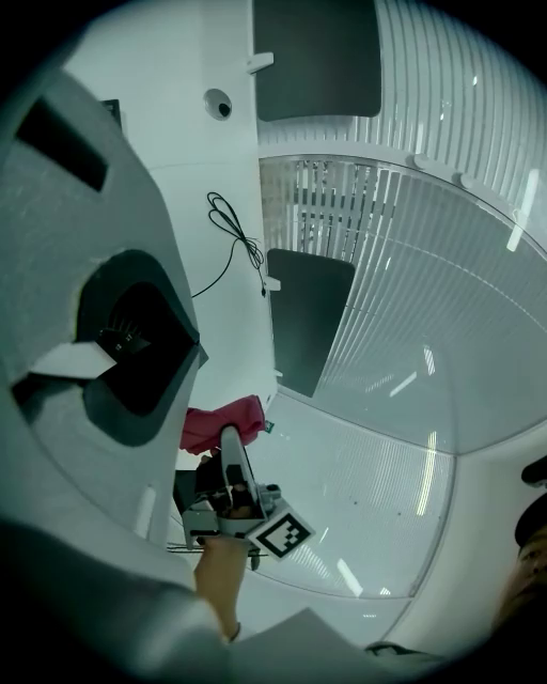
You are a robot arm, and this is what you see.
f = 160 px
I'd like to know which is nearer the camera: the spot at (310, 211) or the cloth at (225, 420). cloth at (225, 420)
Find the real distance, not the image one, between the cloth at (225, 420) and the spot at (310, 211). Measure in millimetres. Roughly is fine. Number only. 458
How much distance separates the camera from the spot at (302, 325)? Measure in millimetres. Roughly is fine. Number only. 546
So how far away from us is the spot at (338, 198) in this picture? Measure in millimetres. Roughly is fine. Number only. 269
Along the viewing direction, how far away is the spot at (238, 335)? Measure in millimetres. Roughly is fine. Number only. 459
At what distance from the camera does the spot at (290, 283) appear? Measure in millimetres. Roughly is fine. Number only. 448
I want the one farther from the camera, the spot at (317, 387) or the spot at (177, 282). spot at (317, 387)
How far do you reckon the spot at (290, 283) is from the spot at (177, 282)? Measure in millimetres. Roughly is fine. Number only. 416
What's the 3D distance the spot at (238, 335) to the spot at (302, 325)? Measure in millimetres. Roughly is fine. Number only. 222
